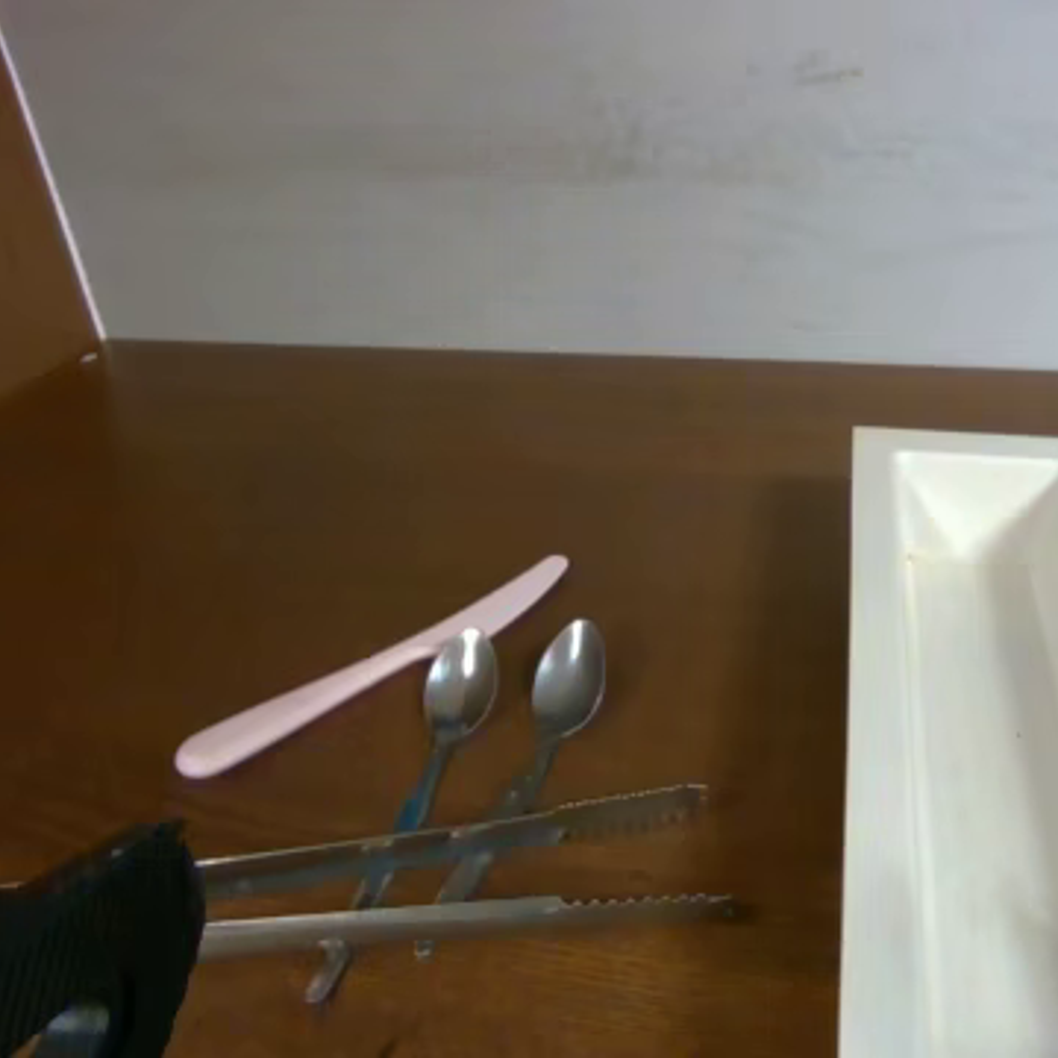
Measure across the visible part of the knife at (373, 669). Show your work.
Real size: about 16.5 cm
Endpoints: (177, 768), (558, 577)
Size in the image = sqrt((558 - 177)^2 + (768 - 577)^2) = 426 px
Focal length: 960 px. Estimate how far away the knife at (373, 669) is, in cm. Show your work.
Distance from the camera = focal length * real size / size in the image = 960 * 16.5 / 426 = 37.2 cm
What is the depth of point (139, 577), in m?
0.441
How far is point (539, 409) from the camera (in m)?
0.568
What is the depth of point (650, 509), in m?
0.470
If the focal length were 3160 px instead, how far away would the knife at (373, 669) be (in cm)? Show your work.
Distance from the camera = focal length * real size / size in the image = 3160 * 16.5 / 426 = 122.4 cm
